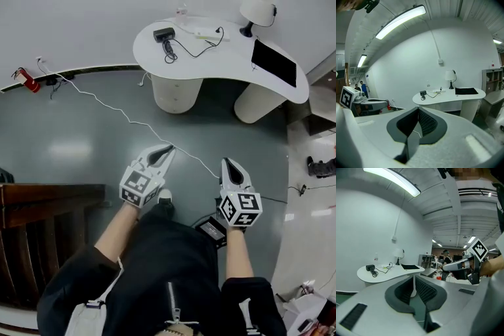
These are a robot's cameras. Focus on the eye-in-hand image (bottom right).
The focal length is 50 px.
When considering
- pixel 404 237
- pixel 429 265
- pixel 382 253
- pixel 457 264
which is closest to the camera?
pixel 457 264

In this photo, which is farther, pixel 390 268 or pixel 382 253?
pixel 382 253

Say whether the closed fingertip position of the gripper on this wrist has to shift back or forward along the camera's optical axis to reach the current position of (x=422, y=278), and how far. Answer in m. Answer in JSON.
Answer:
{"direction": "back", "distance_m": 0.019}

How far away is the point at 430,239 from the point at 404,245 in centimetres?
149.7

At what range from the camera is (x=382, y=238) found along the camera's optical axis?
0.790m

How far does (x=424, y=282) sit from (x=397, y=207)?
1511 mm

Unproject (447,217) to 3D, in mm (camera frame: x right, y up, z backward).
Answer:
(1118, 1360, -1662)

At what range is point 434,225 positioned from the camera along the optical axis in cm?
242.5

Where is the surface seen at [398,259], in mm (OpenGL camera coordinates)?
(-466, -166, -1024)

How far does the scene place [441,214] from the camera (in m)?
1.350

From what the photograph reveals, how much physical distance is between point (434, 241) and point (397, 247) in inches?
140.76

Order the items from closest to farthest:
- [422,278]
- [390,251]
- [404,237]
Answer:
[422,278] < [390,251] < [404,237]

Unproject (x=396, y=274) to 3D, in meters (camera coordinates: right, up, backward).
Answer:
(-0.314, -0.310, -0.593)

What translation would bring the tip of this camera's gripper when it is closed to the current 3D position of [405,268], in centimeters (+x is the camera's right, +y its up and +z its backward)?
(-26.4, -26.1, -74.6)

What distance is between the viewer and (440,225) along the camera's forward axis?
2304 millimetres

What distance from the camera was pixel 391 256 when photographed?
0.976 m

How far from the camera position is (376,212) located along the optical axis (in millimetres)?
582

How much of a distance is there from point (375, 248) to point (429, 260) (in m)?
2.022

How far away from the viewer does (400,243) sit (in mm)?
1136

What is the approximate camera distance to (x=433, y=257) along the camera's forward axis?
431.6 centimetres

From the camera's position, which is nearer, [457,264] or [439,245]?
[457,264]

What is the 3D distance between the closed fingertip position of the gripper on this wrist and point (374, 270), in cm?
76.3

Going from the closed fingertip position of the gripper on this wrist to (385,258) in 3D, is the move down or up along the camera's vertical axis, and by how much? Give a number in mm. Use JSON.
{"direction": "down", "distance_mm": 95}

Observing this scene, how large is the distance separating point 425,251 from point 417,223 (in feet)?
3.623

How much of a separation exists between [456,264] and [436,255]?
5.074 m

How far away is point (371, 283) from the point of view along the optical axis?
31.4cm

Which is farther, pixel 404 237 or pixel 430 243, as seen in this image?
pixel 430 243
